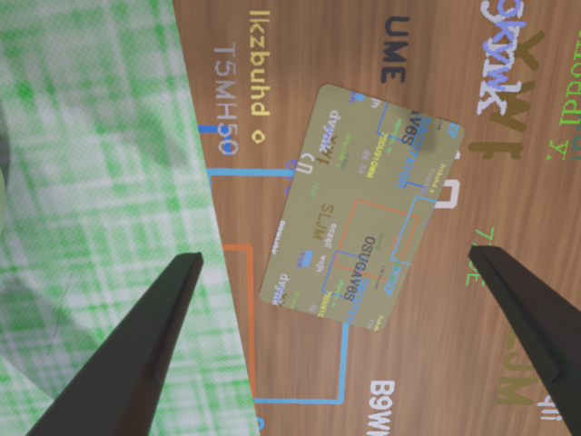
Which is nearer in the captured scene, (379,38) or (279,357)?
(379,38)

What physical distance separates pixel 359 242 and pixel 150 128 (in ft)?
0.287

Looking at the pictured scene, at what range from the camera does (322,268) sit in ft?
0.410

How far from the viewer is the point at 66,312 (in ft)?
0.430

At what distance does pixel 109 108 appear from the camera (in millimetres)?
111

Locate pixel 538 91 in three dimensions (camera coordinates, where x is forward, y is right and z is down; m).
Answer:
(0.109, 0.086, -0.044)

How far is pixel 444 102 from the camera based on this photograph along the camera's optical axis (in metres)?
0.110

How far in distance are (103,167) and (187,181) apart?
0.101 feet

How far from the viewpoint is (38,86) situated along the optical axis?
109 mm

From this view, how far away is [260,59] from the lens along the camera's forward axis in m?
0.107

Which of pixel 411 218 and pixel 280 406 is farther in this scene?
pixel 280 406

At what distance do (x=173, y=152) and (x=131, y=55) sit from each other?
0.034 metres

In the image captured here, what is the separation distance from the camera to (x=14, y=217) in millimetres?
121

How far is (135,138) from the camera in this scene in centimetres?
11.3

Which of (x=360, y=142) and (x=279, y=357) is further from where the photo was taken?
(x=279, y=357)

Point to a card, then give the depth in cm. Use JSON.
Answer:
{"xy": [358, 207], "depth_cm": 11.9}

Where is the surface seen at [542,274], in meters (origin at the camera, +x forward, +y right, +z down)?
(0.126, 0.101, 0.023)
